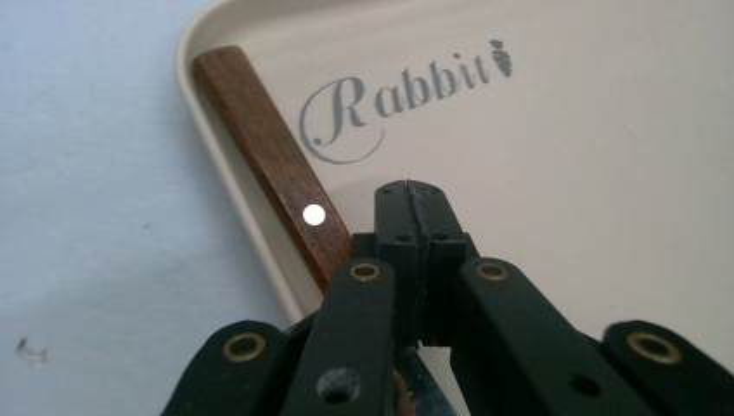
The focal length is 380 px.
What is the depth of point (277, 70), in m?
0.131
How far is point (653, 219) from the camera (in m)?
0.144
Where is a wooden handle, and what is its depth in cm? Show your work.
Pixel: (225, 75)
Opposite edges: (255, 176), (300, 150)
Apparent span = √((300 - 255)² + (176 - 150)²) = 52 px
Real span ≈ 1.5 cm
Depth = focal length · real span / apparent span = 380 · 1.5 / 52 = 11.0 cm
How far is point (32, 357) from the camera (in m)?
0.087
